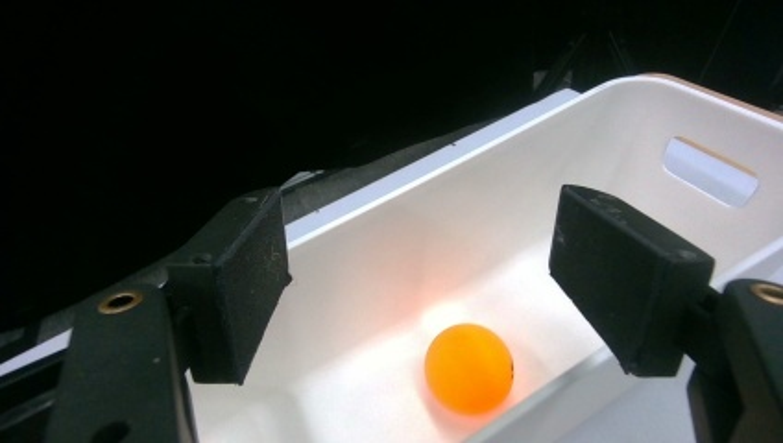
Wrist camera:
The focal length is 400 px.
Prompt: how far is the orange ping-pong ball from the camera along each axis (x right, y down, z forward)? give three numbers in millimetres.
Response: 34, 64, 178

